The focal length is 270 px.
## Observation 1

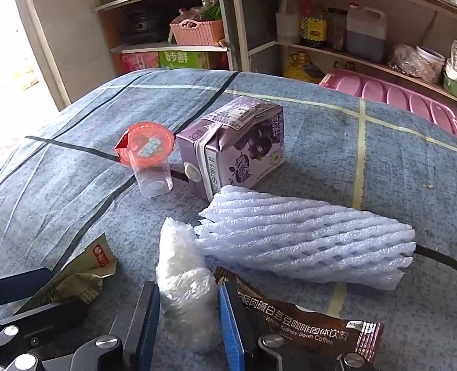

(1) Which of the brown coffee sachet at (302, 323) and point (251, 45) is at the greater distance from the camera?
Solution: Point (251, 45).
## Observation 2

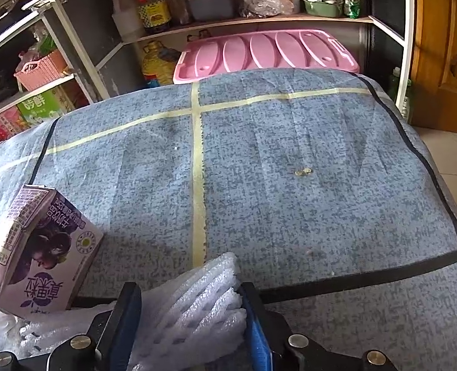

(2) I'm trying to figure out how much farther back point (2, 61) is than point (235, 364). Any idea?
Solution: 0.65 metres.
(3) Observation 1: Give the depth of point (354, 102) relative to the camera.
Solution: 0.29 metres.
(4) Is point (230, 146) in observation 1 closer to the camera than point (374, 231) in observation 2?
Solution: No.
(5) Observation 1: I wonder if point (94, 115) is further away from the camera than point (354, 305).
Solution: Yes.
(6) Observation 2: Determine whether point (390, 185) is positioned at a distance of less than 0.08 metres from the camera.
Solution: No.
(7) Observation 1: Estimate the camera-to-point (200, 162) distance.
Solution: 0.16 metres.
